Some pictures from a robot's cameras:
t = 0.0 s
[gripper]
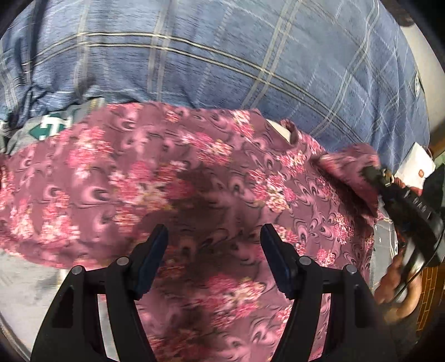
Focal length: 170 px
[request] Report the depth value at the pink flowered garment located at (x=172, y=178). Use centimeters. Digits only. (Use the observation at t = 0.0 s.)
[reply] 17
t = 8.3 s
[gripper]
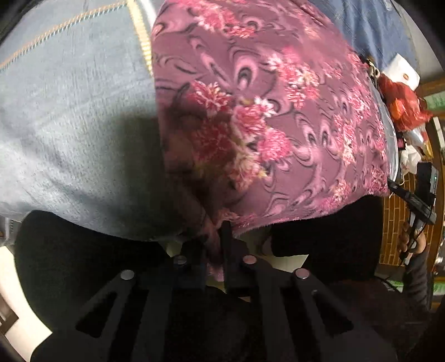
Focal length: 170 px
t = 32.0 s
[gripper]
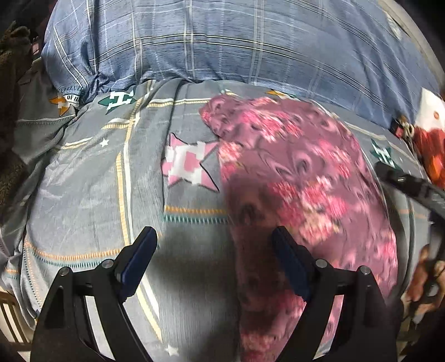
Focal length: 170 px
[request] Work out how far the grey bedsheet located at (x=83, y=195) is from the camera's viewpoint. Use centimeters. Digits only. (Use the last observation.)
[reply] 16
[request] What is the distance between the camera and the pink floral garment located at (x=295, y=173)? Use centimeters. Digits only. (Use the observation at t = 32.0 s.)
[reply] 14
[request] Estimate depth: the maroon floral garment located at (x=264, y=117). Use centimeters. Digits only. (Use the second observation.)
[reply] 10
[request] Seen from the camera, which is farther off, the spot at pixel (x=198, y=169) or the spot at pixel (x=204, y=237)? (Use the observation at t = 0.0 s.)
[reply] spot at pixel (x=198, y=169)
